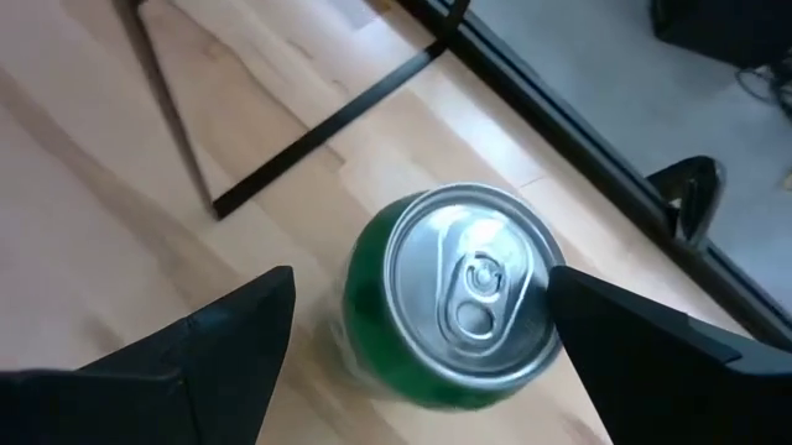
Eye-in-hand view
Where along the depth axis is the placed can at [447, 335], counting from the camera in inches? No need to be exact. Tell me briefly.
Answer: Maybe 4 inches.
